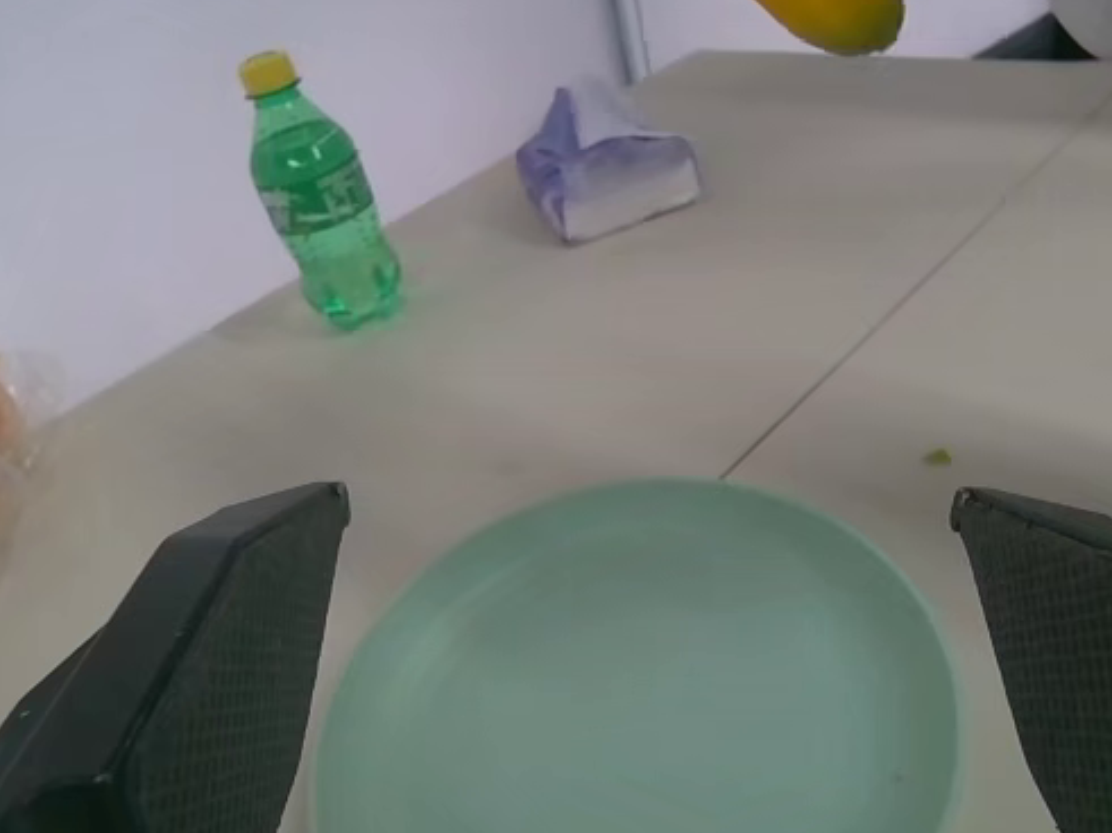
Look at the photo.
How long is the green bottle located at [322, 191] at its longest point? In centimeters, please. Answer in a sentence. The real-world length of the green bottle located at [322, 191] comes to approximately 16.2 centimeters.
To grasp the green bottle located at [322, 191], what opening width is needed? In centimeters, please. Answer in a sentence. The width across the green bottle located at [322, 191] works out to 6.0 centimeters.
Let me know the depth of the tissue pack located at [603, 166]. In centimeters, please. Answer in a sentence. The depth of the tissue pack located at [603, 166] is 56.0 centimeters.
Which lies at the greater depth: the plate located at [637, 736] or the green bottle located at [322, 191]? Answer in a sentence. Seen from the camera, of the plate located at [637, 736] and the green bottle located at [322, 191] the further one is the green bottle.
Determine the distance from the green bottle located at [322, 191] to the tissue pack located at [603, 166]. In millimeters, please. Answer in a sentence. The straight-line distance between the green bottle located at [322, 191] and the tissue pack located at [603, 166] is 172 millimeters.
